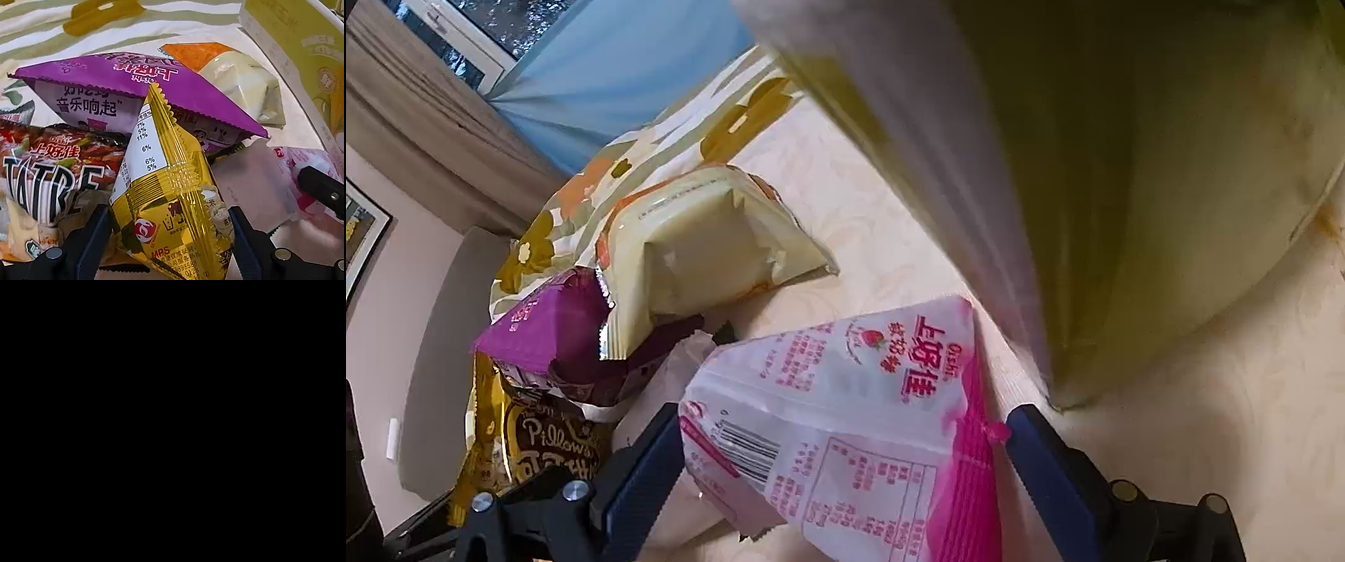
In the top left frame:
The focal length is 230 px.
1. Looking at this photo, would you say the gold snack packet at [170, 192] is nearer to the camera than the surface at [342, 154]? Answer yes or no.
Yes
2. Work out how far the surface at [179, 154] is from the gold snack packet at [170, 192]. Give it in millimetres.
17
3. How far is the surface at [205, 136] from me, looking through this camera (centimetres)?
12.8
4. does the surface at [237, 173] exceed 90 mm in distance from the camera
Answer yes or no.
Yes
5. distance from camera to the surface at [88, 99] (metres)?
0.113
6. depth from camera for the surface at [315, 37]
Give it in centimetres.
19.2
